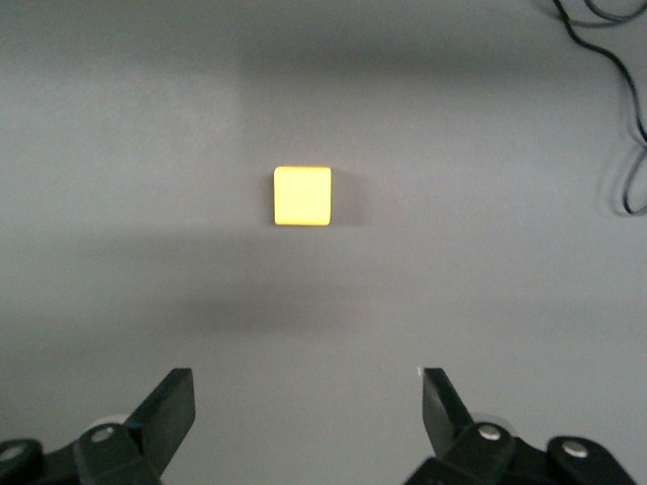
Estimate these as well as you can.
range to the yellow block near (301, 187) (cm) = 35
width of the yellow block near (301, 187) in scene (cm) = 5
